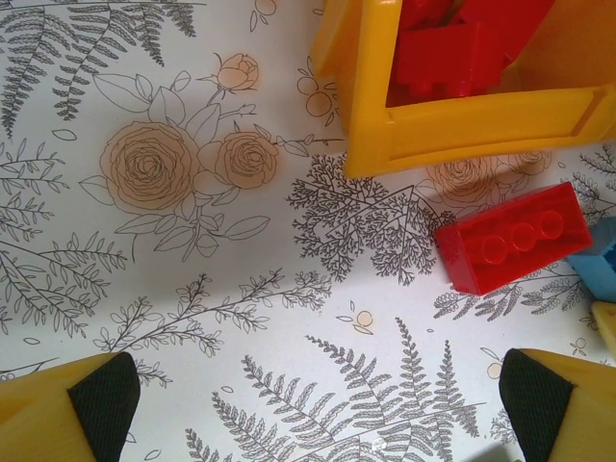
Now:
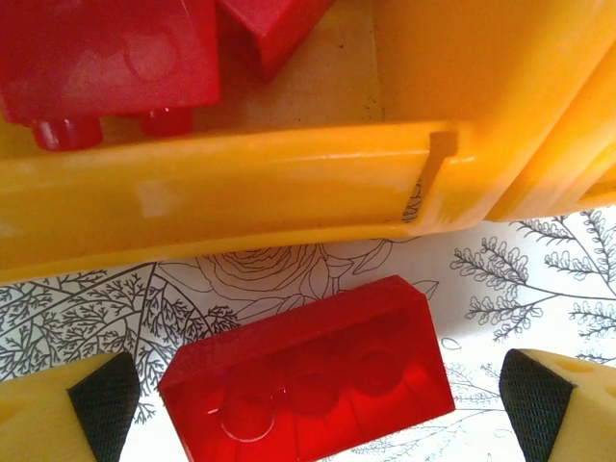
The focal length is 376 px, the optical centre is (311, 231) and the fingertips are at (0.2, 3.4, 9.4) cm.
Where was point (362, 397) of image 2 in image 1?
[543, 240]
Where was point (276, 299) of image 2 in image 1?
[475, 207]
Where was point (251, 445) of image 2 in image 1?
[497, 266]
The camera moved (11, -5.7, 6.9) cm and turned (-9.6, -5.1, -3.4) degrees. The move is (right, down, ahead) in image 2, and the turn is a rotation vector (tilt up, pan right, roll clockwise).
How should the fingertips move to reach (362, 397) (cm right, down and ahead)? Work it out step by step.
Match in image 1: (543, 240)
Lens distortion: small
Corrected for the turn = (543, 240) rotated by (9.6, 5.1, 3.4) degrees = (595, 191)
Disparity in x = 595 - 362 = 233 px
Pixels from centre = 595 - 311 = 284 px
Depth = (focal length * move right - pixels from centre * move ahead) / disparity = (376 * 11 - 284 * 6.9) / 233 = (4136 - 1959.6) / 233 = 2176.4 / 233 = 9.3 cm
Right of the camera = (x - centre x) * depth / focal length = (362 - 311) * 9.3 / 376 = 1.3 cm
Down from the camera = (y - centre y) * depth / focal length = (397 - 231) * 9.3 / 376 = 4.1 cm
Offset = (right, down, depth) - fingertips = (1.3, 4.1, 9.3) - (0.2, 3.4, 9.4) = (1.1, 0.7, -0.1) cm
Between the fingers? yes
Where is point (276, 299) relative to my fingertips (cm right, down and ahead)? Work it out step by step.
Match in image 1: (475, 207)
Lens distortion: small
Corrected for the turn = (475, 207) rotated by (9.6, 5.1, 3.4) degrees = (524, 151)
Disparity in x = 524 - 276 = 248 px
Pixels from centre = 524 - 311 = 213 px
Depth = (focal length * move right - pixels from centre * move ahead) / disparity = (376 * 11 - 213 * 6.9) / 248 = (4136 - 1469.7) / 248 = 2666.3 / 248 = 10.8 cm
Right of the camera = (x - centre x) * depth / focal length = (276 - 311) * 10.8 / 376 = -1.0 cm
Down from the camera = (y - centre y) * depth / focal length = (299 - 231) * 10.8 / 376 = 2.0 cm
Offset = (right, down, depth) - fingertips = (-1.0, 2.0, 10.8) - (0.2, 3.4, 9.4) = (-1.2, -1.4, 1.4) cm
Between the fingers? no
